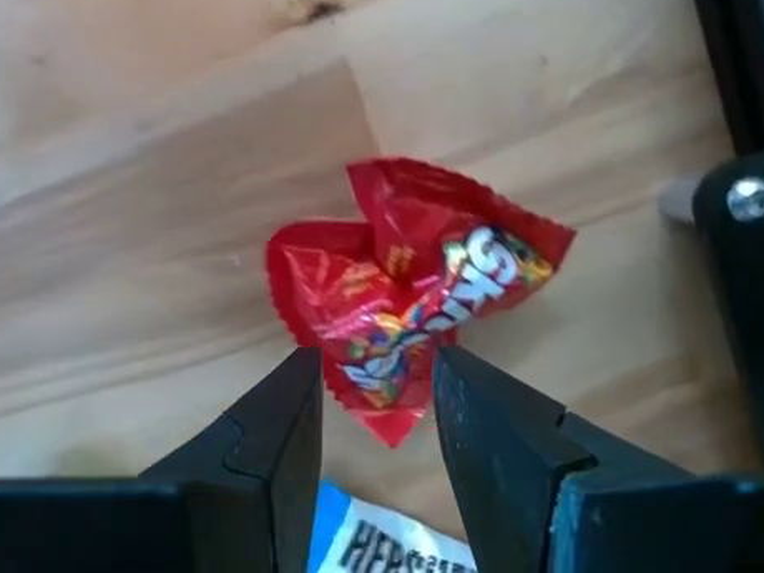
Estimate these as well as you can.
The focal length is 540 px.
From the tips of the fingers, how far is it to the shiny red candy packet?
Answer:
3 centimeters
